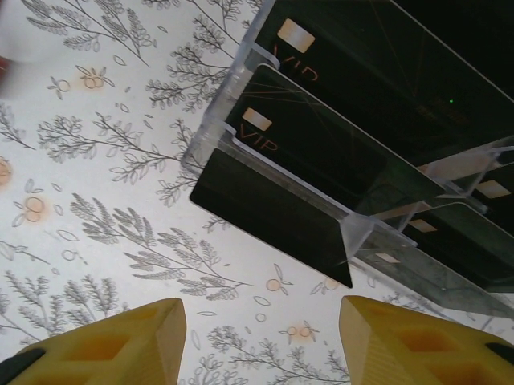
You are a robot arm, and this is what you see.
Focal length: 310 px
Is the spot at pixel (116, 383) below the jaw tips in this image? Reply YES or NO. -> YES
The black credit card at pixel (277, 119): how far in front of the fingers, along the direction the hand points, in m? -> 0.056
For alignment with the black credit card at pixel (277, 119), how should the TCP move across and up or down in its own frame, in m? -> right 0.006, up 0.045
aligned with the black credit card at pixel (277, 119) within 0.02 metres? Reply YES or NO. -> NO
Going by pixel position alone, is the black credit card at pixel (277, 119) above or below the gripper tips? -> above
